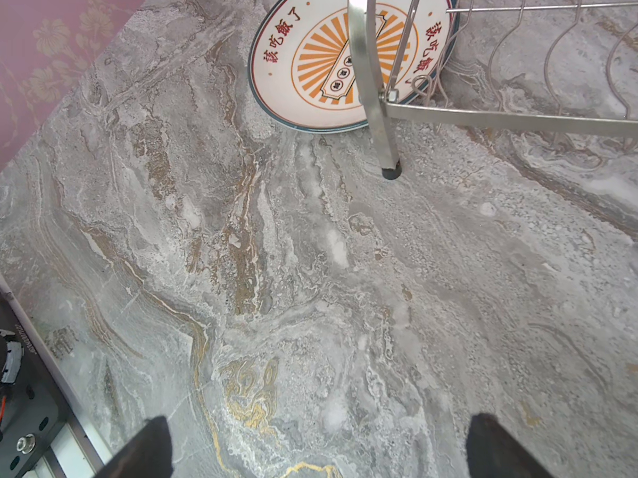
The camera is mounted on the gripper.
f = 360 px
Q1. What distance is point column 339, row 384 from the camera at?
A1. 25.4 centimeters

Q2. Find the distance between point column 477, row 348 and the camera.
A2. 23.6 centimeters

Q3. Give the pixel coordinates of a plate.
A3. column 317, row 47

